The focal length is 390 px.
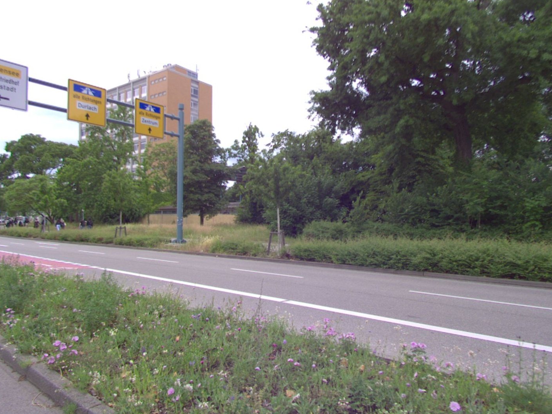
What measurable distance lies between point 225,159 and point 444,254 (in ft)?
106

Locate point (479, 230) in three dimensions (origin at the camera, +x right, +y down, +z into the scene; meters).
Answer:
(8.79, 0.99, 17.09)

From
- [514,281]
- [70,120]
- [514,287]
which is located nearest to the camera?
[514,287]

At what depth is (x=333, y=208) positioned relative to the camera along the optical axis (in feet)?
94.4

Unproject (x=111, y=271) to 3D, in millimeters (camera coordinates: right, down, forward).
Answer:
(-4910, 1873, 11654)

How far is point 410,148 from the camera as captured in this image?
21.2 meters

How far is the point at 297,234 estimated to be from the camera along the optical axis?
28.3 meters

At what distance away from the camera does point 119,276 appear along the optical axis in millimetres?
10467

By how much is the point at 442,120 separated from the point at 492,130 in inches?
206

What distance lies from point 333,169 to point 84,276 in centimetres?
2797

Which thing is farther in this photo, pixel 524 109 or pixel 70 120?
pixel 524 109

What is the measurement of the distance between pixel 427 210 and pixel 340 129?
8.03m

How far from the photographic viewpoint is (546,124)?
2329 centimetres

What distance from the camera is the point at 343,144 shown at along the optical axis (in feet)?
117

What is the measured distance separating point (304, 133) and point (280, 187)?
74.0ft

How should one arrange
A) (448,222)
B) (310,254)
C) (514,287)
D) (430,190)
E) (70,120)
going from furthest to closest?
(430,190) > (448,222) > (70,120) > (310,254) > (514,287)

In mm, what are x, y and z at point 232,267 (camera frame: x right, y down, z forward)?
(-1474, 2015, 13385)

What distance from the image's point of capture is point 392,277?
11.1 meters

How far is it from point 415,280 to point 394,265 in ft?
5.81

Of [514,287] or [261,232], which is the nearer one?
[514,287]

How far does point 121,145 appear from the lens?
4915 cm

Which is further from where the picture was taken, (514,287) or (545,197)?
(545,197)

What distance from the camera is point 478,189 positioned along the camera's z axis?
18.2 m
